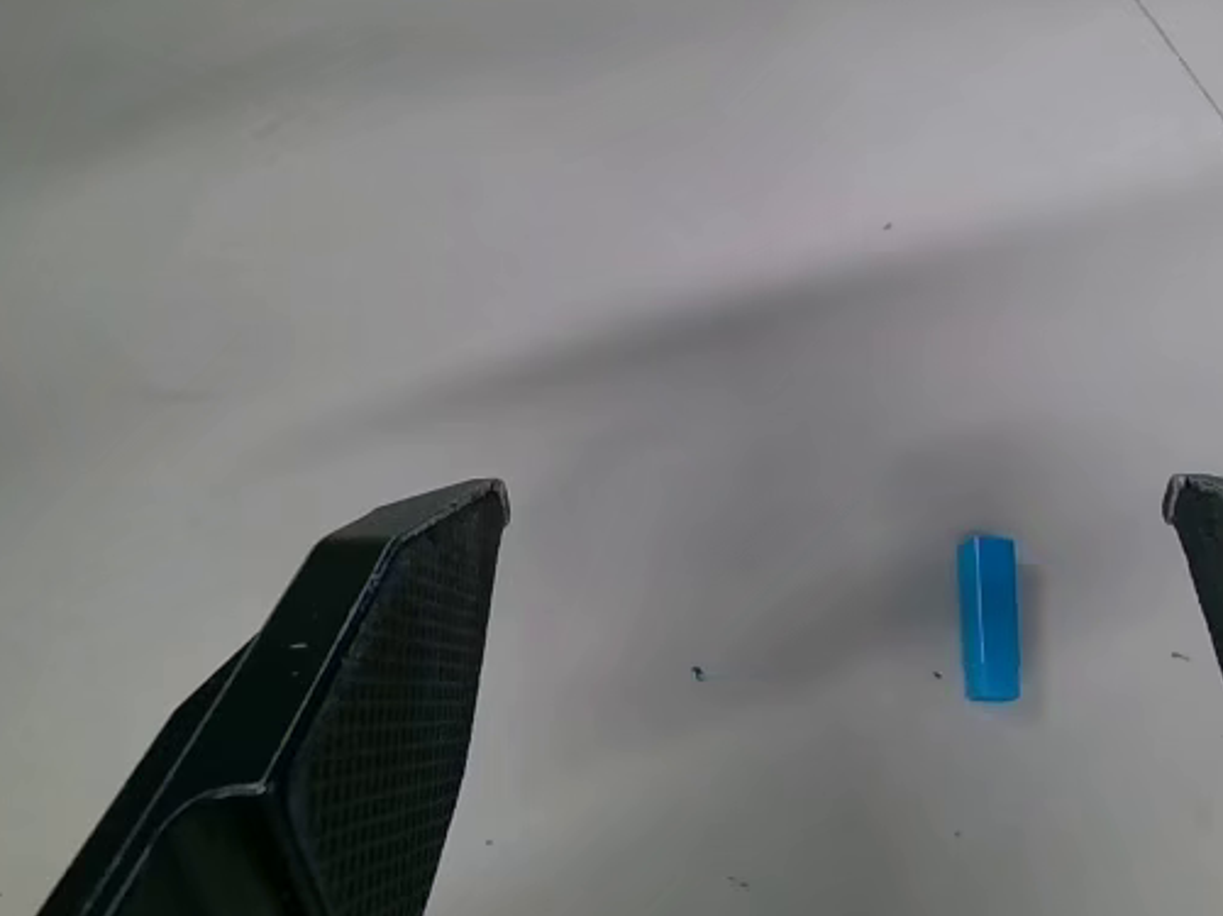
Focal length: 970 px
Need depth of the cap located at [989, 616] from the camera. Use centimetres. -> 19.3 centimetres
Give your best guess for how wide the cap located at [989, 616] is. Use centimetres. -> 1.2 centimetres
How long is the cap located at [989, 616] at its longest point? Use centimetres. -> 3.5 centimetres
